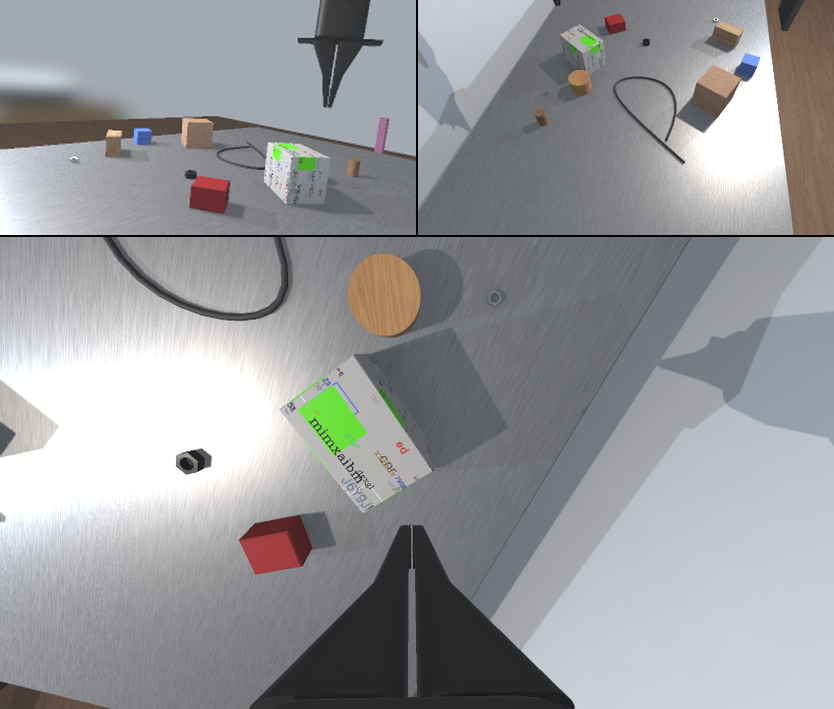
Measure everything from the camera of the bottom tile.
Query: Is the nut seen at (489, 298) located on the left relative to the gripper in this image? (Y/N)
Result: N
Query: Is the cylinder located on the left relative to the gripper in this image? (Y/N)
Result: Y
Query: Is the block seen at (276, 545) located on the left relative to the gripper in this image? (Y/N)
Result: Y
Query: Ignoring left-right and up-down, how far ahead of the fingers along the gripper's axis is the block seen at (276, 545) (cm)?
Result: 11.7 cm more.
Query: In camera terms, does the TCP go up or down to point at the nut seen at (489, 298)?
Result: Head up to aim at the nut seen at (489, 298).
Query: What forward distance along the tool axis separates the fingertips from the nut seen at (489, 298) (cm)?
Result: 14.1 cm ahead.
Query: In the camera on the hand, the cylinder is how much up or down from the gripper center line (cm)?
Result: Target offset 11.6 cm up.
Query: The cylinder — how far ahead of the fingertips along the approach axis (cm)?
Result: 11.2 cm forward.
